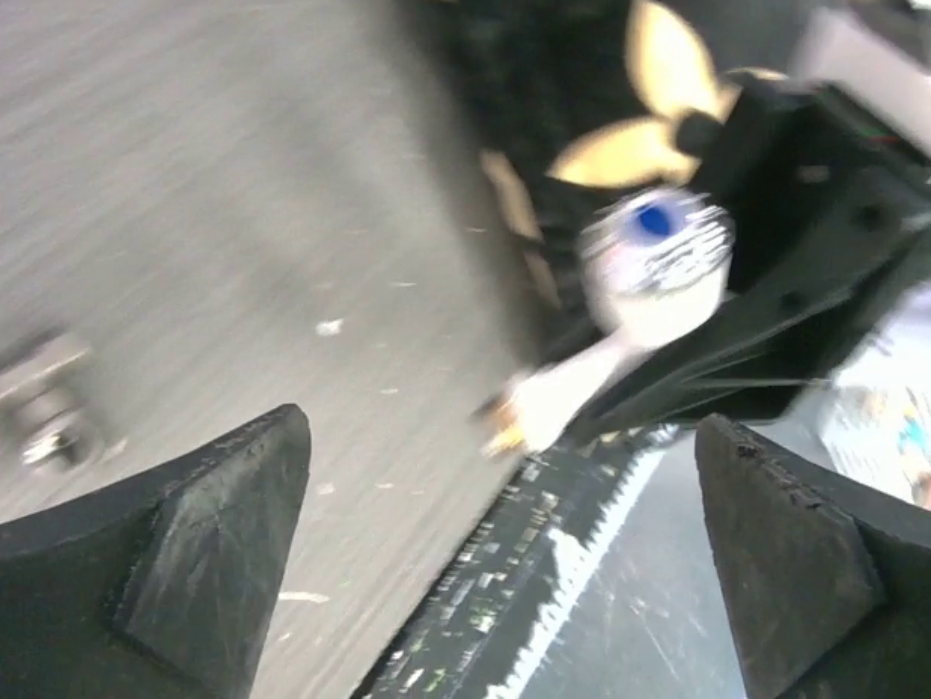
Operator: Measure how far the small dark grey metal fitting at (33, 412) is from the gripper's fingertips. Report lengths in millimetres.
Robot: 271 mm
